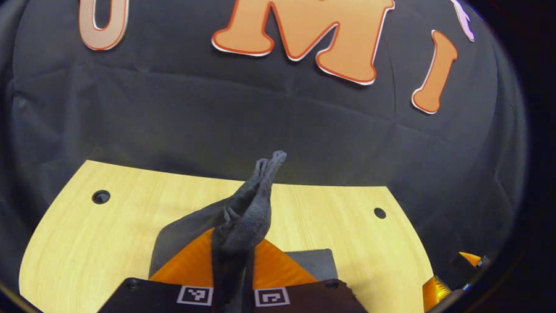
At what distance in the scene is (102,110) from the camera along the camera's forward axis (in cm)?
36.8

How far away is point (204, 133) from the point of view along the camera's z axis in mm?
469

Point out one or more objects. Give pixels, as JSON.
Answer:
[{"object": "pinched cloth", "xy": [247, 212]}]

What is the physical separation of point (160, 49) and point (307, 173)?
0.527 metres

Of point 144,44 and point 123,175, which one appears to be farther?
point 123,175

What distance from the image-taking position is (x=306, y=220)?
0.489 meters

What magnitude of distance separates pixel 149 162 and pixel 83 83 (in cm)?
34.5

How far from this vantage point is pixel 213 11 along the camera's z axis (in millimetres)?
280

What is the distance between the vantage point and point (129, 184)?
0.419m

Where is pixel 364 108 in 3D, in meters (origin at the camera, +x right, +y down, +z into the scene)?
(0.213, -0.126, 0.432)

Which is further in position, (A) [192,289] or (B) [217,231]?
(B) [217,231]

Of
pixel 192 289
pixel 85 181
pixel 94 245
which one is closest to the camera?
pixel 192 289

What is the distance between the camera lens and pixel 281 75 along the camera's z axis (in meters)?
0.384

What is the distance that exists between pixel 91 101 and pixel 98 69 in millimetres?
112

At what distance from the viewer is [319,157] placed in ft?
1.738

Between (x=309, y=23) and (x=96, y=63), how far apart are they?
518mm

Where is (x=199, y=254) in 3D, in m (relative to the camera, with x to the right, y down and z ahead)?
(-0.043, 0.066, 0.096)

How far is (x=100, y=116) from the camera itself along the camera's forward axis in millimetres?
375
